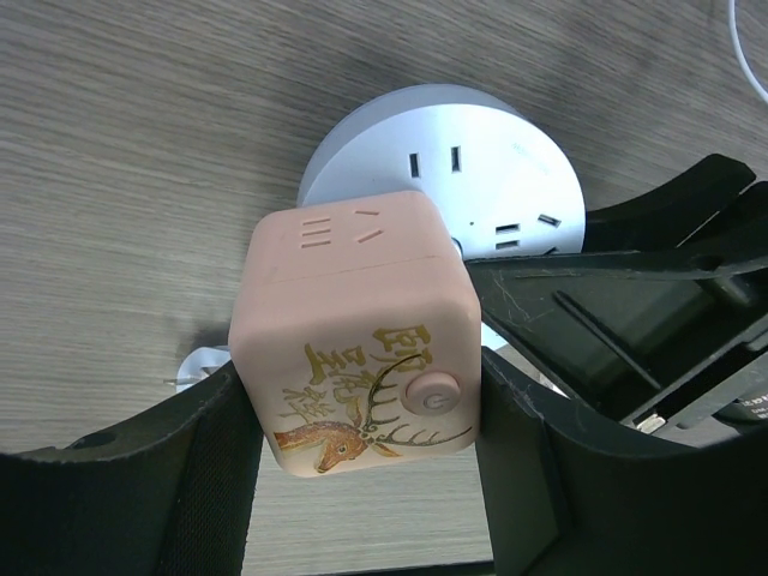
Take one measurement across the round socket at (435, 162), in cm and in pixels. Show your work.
True size ≈ 9.2 cm
Opposite edges: (331, 130), (585, 210)
Apparent size = √((585 - 331)² + (210 - 130)²) = 266 px
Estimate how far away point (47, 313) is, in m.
0.208
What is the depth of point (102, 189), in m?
0.193
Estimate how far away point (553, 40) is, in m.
0.222
